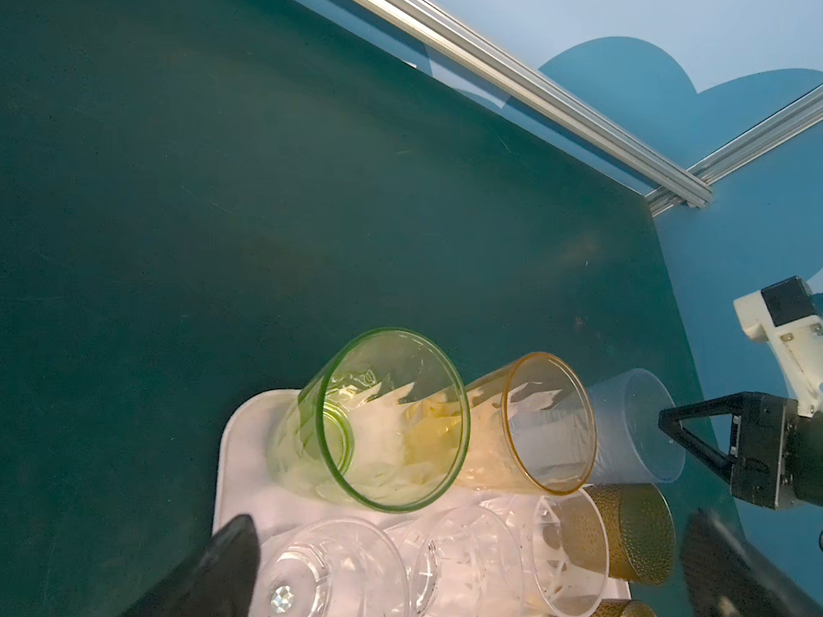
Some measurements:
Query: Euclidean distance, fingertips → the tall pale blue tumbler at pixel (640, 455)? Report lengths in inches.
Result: 12 inches from the fingertips.
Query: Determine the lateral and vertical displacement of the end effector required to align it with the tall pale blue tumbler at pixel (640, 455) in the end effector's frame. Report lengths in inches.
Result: It's 5 inches to the right and 8 inches down.
